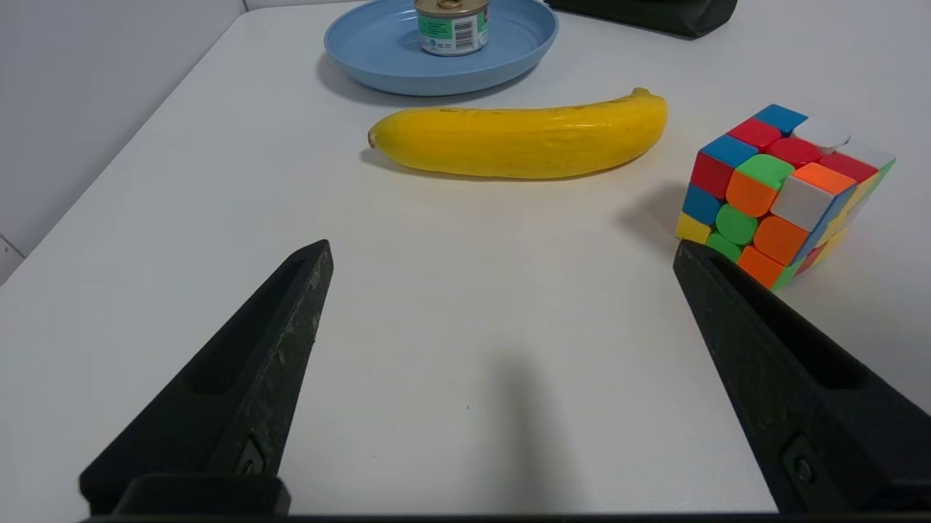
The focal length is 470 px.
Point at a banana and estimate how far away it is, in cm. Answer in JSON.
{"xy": [557, 142], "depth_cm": 26.6}
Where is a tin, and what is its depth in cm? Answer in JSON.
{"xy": [451, 19], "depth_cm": 38.7}
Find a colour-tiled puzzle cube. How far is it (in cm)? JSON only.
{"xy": [787, 179], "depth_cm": 18.2}
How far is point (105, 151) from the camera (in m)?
0.339
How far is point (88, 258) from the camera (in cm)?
26.2
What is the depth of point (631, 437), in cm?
17.4
